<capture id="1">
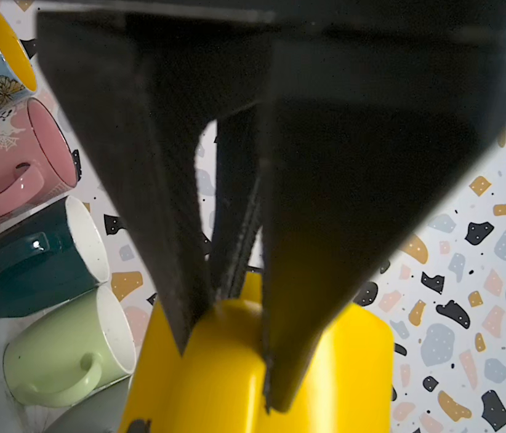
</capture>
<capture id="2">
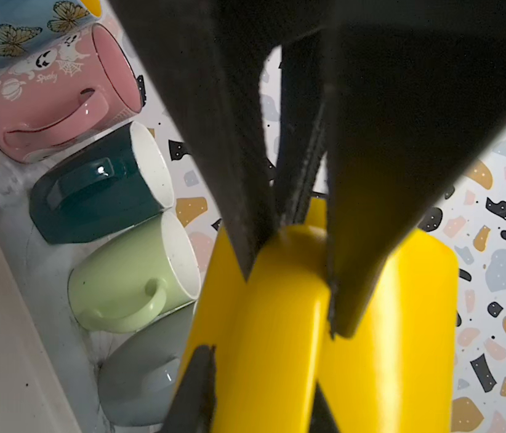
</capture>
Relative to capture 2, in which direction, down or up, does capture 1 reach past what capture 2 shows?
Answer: up
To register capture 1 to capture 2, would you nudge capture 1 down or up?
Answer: up
